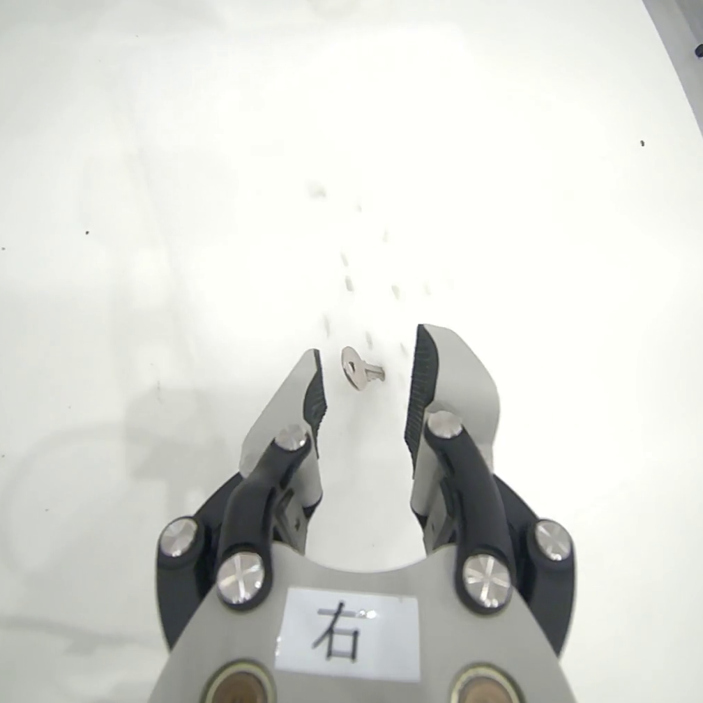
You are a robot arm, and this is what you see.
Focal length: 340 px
Estimate the physical length of the white label at (330,632) from the picture. 2.1 cm
Find the depth of the white label at (330,632). 4.8 cm
